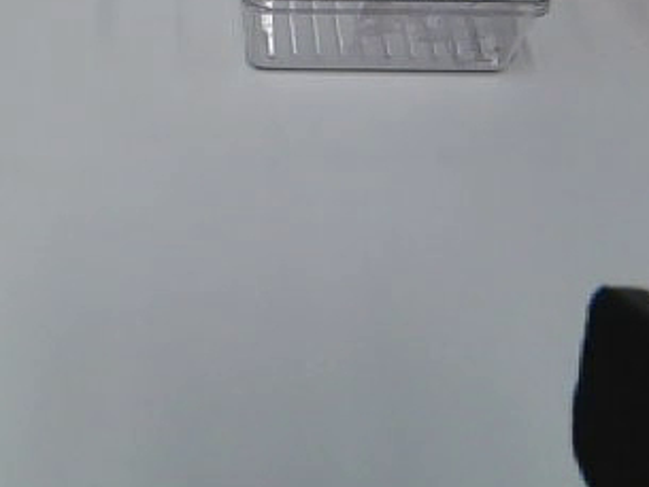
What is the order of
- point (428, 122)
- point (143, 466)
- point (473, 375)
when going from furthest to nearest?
1. point (428, 122)
2. point (473, 375)
3. point (143, 466)

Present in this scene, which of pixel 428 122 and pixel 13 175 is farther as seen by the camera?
pixel 428 122

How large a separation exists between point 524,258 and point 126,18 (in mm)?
208

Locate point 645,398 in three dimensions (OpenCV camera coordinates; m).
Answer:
(0.032, 0.015, 0.114)

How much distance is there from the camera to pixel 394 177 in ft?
1.49

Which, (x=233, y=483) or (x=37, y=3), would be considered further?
(x=37, y=3)

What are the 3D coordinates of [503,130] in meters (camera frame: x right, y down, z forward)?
(0.078, -0.050, 0.477)

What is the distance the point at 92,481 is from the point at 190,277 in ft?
0.28

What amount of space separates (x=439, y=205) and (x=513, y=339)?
0.207 feet

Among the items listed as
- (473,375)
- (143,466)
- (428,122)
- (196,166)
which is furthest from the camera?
(428,122)

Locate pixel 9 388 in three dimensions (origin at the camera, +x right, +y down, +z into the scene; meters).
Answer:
(-0.112, 0.052, 0.376)

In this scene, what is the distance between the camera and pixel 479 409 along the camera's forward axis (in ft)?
1.32

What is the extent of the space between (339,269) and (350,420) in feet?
0.20

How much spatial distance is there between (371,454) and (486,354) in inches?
2.42

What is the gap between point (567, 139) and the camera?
48.0cm

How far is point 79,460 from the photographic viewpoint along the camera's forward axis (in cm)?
36.6

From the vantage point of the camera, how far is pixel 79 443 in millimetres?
369

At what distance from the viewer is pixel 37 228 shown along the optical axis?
16.26 inches

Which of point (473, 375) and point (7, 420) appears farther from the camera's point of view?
point (473, 375)

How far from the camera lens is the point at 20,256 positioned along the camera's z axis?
40.5cm

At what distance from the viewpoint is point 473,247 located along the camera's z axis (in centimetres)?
44.0

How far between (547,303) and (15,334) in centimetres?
20.4

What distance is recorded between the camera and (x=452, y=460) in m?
0.39
